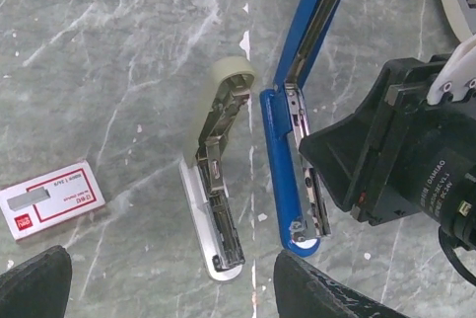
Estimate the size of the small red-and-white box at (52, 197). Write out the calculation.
Real size ≈ 6.8 cm
Opposite edges: (4, 217), (95, 181)
Size in the image = √((95 − 4)² + (217 − 181)²) = 98 px
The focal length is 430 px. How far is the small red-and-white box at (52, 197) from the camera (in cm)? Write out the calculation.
Depth = focal length × real size / size in the image = 430 × 6.8 / 98 = 29.8 cm
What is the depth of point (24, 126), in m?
0.324
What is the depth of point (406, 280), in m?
0.406
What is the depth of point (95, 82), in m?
0.347
